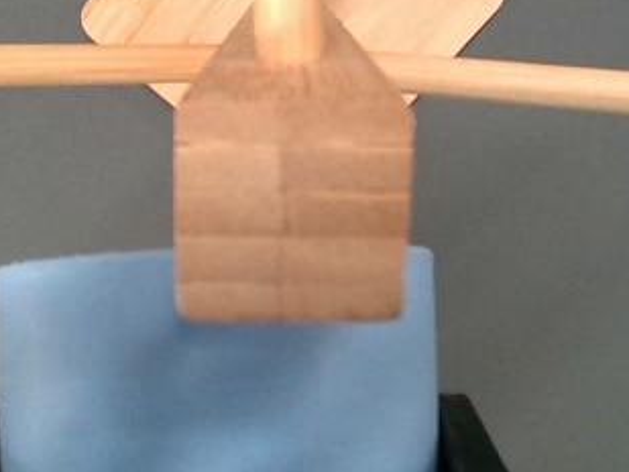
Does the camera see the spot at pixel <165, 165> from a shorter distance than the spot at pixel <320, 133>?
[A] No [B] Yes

A

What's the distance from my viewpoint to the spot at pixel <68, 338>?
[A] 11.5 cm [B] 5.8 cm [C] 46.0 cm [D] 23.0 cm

A

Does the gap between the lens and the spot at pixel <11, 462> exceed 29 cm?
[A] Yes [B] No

B

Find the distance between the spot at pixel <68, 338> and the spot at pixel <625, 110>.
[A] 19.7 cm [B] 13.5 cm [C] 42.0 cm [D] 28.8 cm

B

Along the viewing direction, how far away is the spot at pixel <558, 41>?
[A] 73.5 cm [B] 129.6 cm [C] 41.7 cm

C

